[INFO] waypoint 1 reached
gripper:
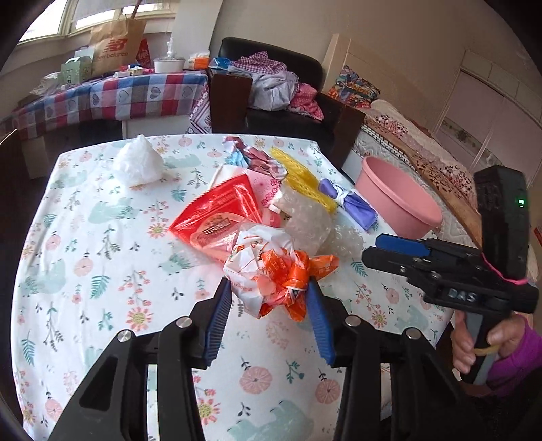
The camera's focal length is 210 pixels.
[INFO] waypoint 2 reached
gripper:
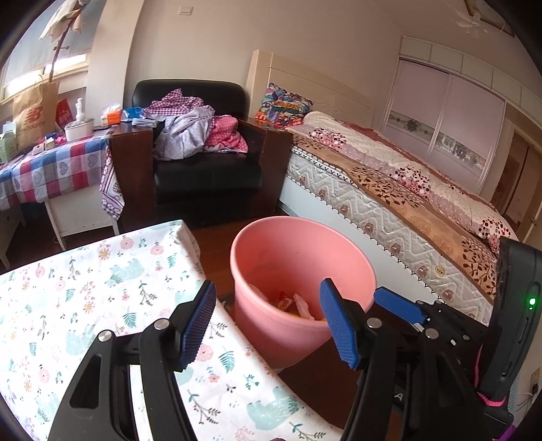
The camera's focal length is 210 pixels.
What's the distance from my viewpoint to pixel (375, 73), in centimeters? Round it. It's 187 cm away.
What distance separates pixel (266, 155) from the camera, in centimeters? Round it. Maybe 106 cm.
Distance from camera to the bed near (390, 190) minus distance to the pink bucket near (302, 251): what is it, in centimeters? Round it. It's 37 cm deeper.
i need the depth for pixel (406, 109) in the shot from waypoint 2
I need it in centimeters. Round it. Depth: 217 cm.
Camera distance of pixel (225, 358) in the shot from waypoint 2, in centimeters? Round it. Somewhere near 19 cm.
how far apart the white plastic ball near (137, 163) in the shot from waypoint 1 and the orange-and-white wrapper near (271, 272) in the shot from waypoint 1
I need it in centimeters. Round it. Straight line: 20 cm.
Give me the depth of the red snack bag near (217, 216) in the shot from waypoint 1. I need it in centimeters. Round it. About 18 cm.
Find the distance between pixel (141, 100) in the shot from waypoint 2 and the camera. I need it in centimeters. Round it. I'd say 90 cm.
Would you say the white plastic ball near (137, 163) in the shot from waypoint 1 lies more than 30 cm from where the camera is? no
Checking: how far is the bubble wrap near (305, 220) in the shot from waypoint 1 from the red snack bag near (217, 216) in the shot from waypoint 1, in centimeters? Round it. Straight line: 8 cm.
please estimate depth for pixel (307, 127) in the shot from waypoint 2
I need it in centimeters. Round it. I'd estimate 127 cm.
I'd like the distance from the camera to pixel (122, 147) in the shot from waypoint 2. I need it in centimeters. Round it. About 63 cm from the camera.
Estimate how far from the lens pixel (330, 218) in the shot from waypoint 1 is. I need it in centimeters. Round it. That's 20 cm.
